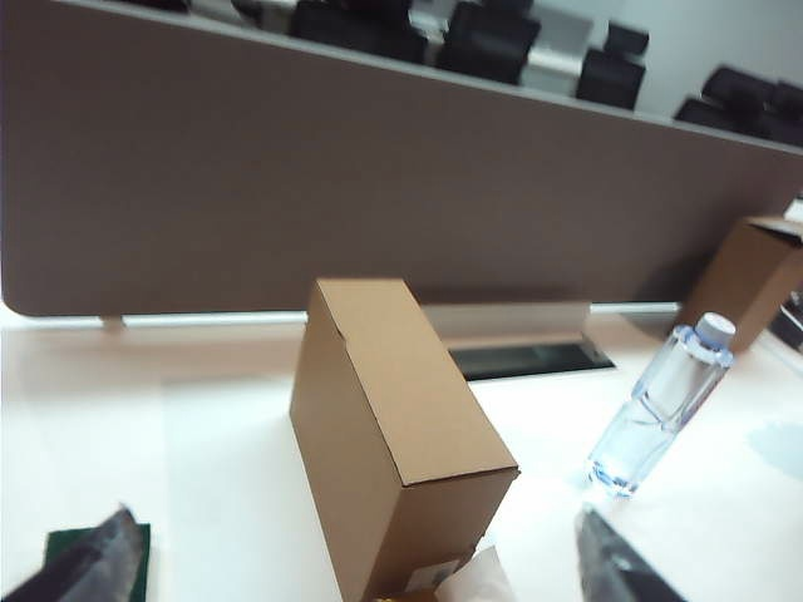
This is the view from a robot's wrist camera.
Query: How far does the brown cardboard box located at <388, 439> sit from the gripper fingertips?
A. 0.147 m
B. 0.603 m
C. 0.073 m
D. 0.298 m
Result: D. 0.298 m
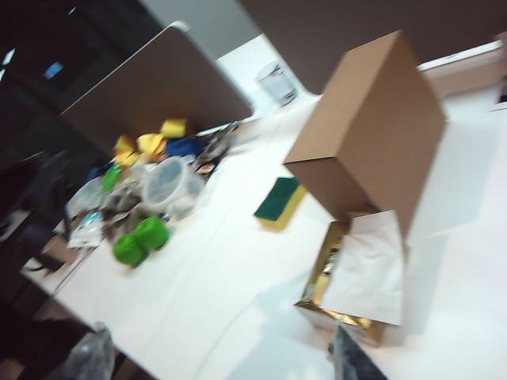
Query: How far does the gold tissue pack located at <321, 287> sit from the gripper fingertips?
A. 0.367 m
B. 0.694 m
C. 0.194 m
Result: A. 0.367 m
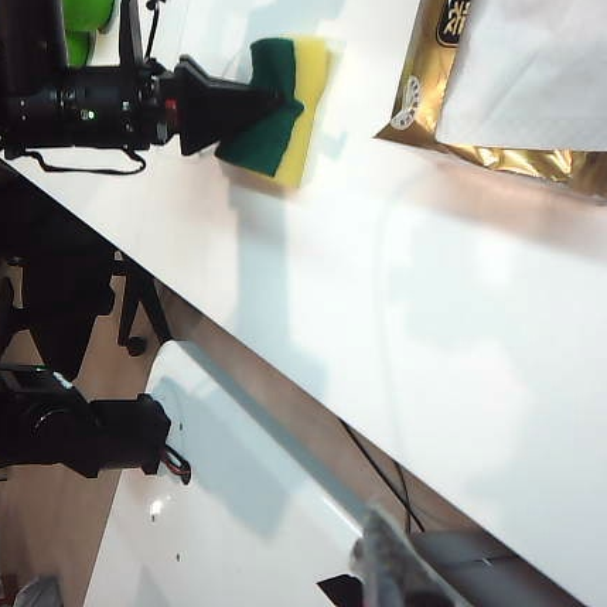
Query: How far does the gold tissue pack located at <425, 81> sit from the gripper fingertips?
A. 0.242 m
B. 0.146 m
C. 0.087 m
D. 0.053 m
Result: A. 0.242 m
